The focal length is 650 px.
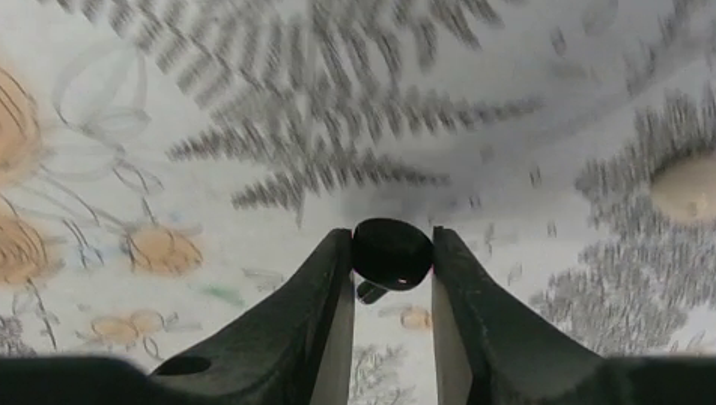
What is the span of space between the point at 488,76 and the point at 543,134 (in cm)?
2.2

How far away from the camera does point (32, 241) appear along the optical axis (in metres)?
0.156

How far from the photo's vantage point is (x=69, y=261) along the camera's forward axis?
0.163m

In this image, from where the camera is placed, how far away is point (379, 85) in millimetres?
127

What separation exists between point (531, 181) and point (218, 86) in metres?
0.074

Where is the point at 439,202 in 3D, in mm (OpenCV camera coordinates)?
(20, 0, 154)

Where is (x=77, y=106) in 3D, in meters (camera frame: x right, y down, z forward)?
(-0.054, -0.019, 0.128)

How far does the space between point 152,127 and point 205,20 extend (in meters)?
0.028

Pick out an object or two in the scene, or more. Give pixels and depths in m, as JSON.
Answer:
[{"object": "tiny black earbud", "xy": [390, 255], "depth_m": 0.146}, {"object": "whitish-cream earbud", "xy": [700, 190], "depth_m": 0.143}]

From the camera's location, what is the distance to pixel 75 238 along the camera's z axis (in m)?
0.157

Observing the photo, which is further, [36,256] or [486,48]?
[36,256]

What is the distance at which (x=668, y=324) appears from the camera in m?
0.204

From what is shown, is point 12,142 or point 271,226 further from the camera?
point 271,226

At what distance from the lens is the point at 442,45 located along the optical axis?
0.121 m

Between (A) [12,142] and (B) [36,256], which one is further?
(B) [36,256]

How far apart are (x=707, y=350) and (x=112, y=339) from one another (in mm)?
191

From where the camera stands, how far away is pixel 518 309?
3.73 inches

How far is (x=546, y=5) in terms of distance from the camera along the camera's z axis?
0.378 ft
